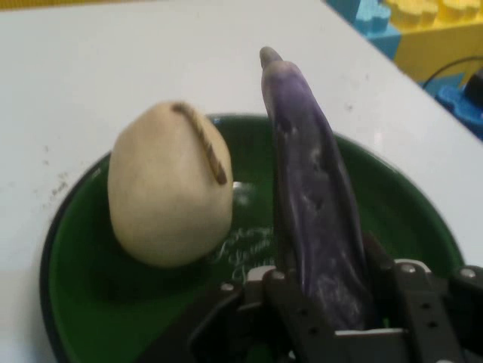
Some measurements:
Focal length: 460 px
After rotating the image 360 degrees, does the beige egg-shaped toy potato appear to the left of the long purple eggplant?
=> Yes.
If the long purple eggplant were exchanged with the beige egg-shaped toy potato, would the long purple eggplant have to travel leftward in the camera's view?
=> Yes.
